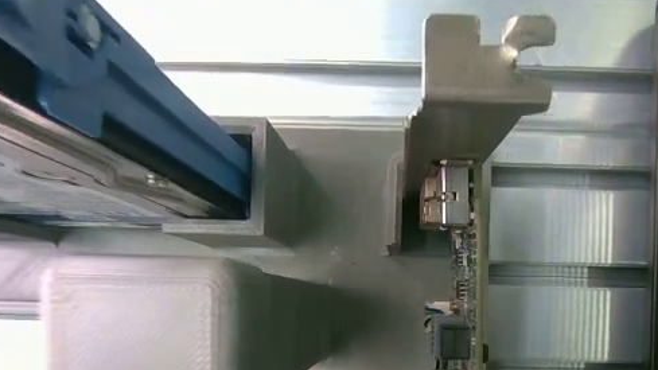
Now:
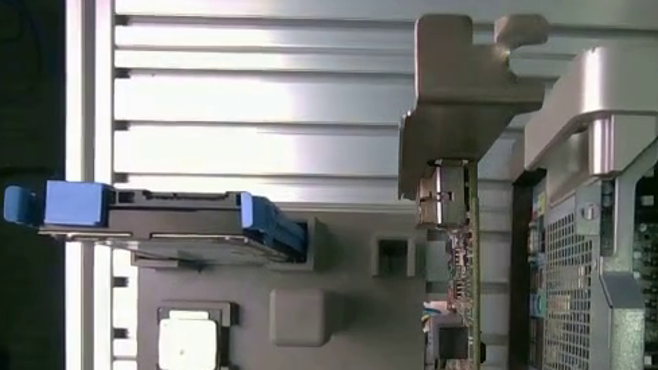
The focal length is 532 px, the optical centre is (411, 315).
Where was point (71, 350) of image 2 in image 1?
out of view
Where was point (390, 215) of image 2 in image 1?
hidden
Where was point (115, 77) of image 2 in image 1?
out of view
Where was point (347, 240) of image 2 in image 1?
[340, 183]
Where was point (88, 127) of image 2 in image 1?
out of view
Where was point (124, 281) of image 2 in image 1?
out of view
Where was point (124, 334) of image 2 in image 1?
out of view
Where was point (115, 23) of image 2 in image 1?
out of view
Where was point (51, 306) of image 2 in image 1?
hidden
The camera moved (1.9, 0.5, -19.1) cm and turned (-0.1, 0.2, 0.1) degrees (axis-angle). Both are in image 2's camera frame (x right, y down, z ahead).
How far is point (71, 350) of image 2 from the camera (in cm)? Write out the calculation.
Same point in image 1: out of view, so can't triangulate
Estimated depth ≈ 40.5 cm
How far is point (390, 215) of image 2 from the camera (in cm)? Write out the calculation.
Same point in image 1: hidden, so can't triangulate
Estimated depth ≈ 40.0 cm
